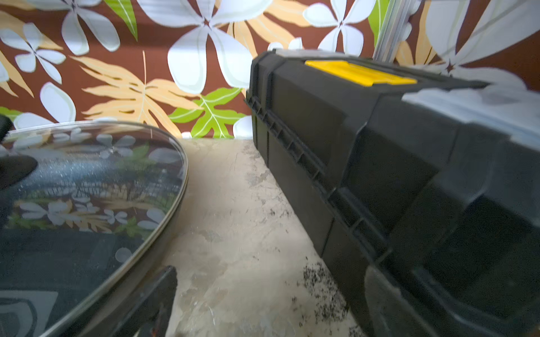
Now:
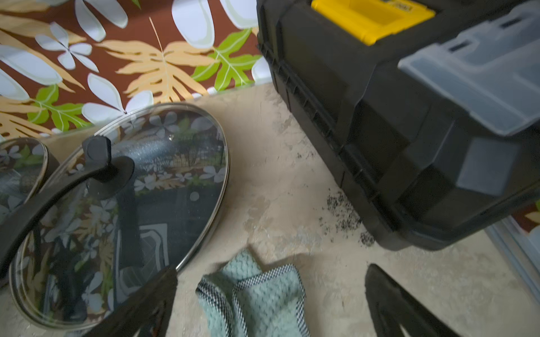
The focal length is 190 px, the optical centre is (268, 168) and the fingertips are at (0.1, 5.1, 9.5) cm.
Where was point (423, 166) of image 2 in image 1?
[469, 199]
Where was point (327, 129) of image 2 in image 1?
[315, 171]
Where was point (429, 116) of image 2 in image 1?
[459, 137]
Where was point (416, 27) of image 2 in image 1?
[406, 85]
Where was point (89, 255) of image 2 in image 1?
out of view
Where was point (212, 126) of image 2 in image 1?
[176, 161]
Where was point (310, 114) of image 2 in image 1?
[294, 157]
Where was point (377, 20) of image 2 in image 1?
[369, 77]
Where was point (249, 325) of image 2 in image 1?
out of view
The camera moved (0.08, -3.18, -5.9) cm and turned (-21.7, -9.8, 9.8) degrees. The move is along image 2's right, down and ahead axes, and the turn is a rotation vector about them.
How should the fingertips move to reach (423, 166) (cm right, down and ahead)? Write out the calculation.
Match in image 1: (469, 199)
Lens distortion: small
With the camera's turn undone = (469, 199) rotated by (21.7, 9.8, -9.8) degrees = (565, 75)
Disparity in x = 565 - 423 = 142 px
Pixels from centre = 565 - 268 = 297 px
Depth = (focal length · move right - pixels from centre · move ahead) / disparity = (190 · 0.08 - 297 · (-5.9)) / 142 = (15.2 - (-1752.3)) / 142 = 1767.5 / 142 = 12.4 cm
Right of the camera = (x - centre x) · depth / focal length = (423 - 268) · 12.4 / 190 = 10.1 cm
Down from the camera = (y - centre y) · depth / focal length = (166 - 168) · 12.4 / 190 = -0.1 cm
From the fingertips = (right, down, depth) - fingertips = (10.1, -0.1, 12.4) - (0.1, 5.1, 9.5) = (10.0, -5.2, 2.9) cm
Between the fingers? no
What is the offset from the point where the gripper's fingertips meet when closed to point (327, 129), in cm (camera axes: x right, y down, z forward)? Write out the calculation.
Match in image 1: (315, 171)
Lens distortion: small
With the camera's turn undone = (315, 171) rotated by (21.7, 9.8, -9.8) degrees = (350, 81)
Disparity in y = 81 - 129 = -48 px
Pixels from centre = 81 - 168 = -87 px
Depth = (focal length · move down - pixels from centre · move ahead) / disparity = (190 · (-3.18) - (-87) · (-5.9)) / (-48) = (-604.2 - 513.3) / (-48) = -1117.5 / (-48) = 23.3 cm
Right of the camera ≈ 7.3 cm
Down from the camera ≈ -4.4 cm
From the fingertips = (right, down, depth) - fingertips = (7.3, -4.4, 23.3) - (0.1, 5.1, 9.5) = (7.2, -9.5, 13.8) cm
Between the fingers? no
